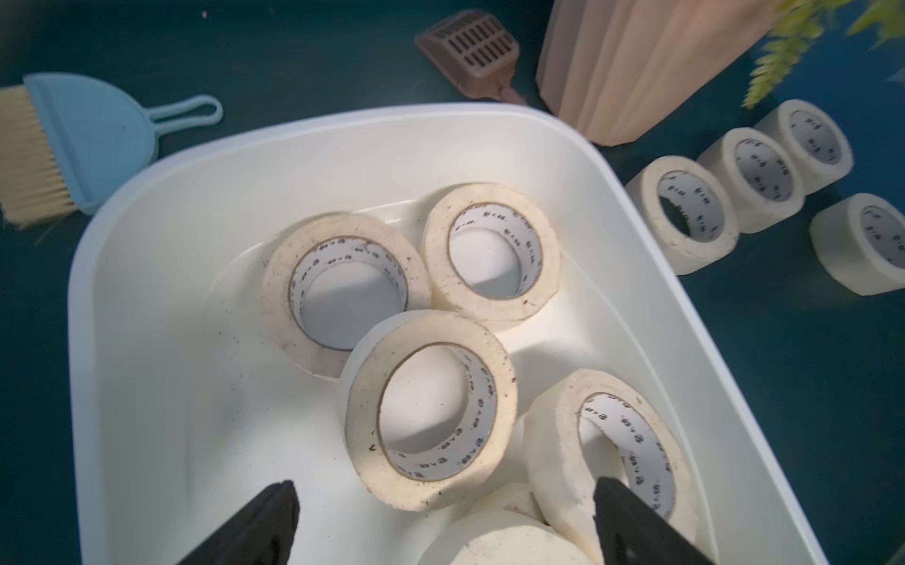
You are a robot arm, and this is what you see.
**Question:** If the art tape roll at pixel (674,179) gets towed away from the middle of the image, which side goes first, right or left?
**Answer:** right

**Question:** If you number the objects in this photo along a horizontal line so that the brown slotted scoop at pixel (469,45) gets a smaller number than the art tape roll at pixel (674,179), do you start counting from the right or left?
**Answer:** left

**Question:** If a ripple spread out evenly in all directions from the camera, which object would it pass first, the art tape roll at pixel (674,179) or the masking-tape roll at pixel (592,395)?
**Answer:** the masking-tape roll

**Question:** In top-left-origin pixel coordinates, is the y of the masking-tape roll at pixel (592,395) minus the y of the brown slotted scoop at pixel (469,45) negative or positive?
**Answer:** positive

**Question:** In a top-to-bottom list of what's in the photo, would the art tape roll at pixel (674,179) be placed ahead of the masking-tape roll at pixel (592,395)?
**Answer:** yes

